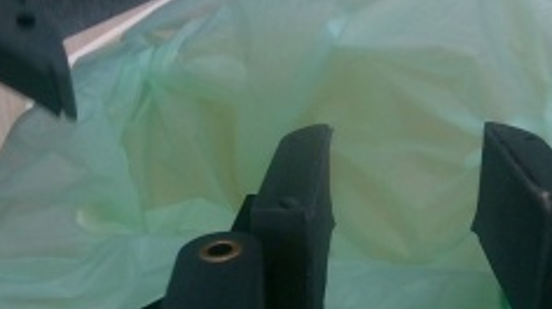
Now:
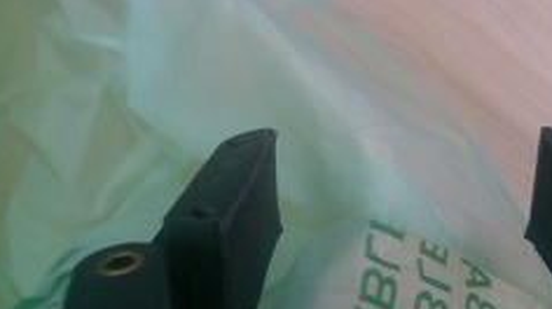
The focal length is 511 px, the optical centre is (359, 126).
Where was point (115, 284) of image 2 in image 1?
on the gripper
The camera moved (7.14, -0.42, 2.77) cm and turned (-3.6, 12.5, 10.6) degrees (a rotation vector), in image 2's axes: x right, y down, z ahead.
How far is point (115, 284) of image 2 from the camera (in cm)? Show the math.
In image 1: it moves with the camera, so can't triangulate
Depth by eye ≈ 6.0 cm
